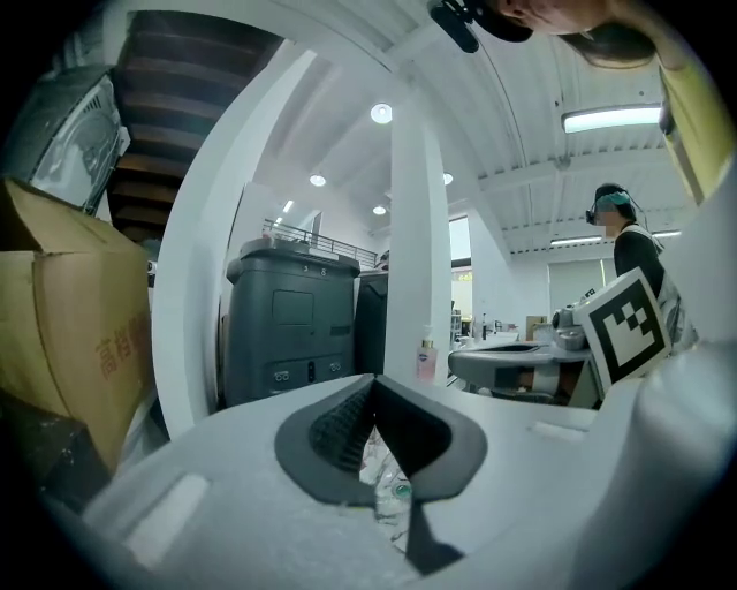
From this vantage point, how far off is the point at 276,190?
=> 4.79 metres
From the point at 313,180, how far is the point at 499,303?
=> 6.89 metres
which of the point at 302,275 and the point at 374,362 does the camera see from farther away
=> The point at 374,362
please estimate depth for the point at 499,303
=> 4.58 metres
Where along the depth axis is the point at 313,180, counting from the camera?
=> 4.81 metres
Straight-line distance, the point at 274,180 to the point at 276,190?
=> 0.34 metres
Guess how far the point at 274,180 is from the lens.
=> 4.57 metres
